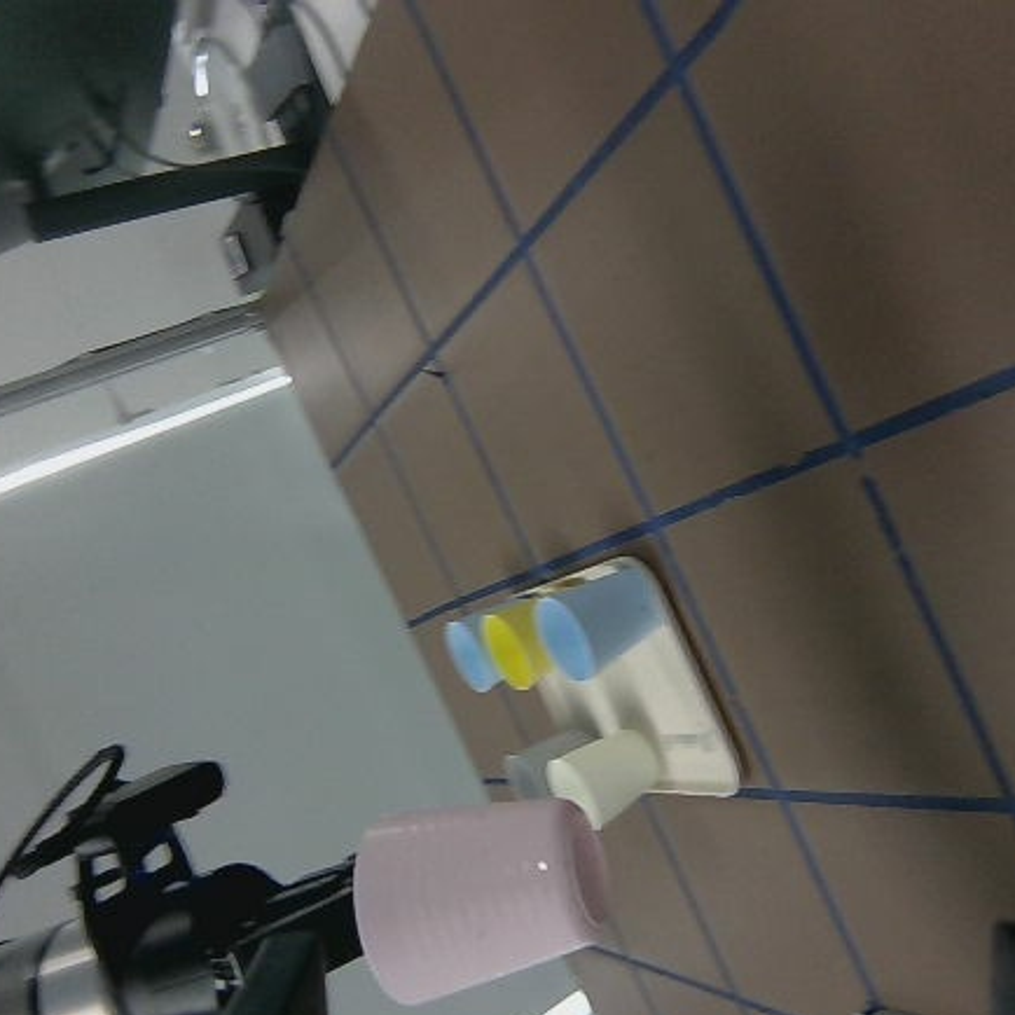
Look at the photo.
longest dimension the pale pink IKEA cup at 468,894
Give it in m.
0.098 m.
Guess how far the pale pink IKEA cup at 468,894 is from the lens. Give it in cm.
40.9 cm.
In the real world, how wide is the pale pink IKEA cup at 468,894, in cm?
6.5 cm.
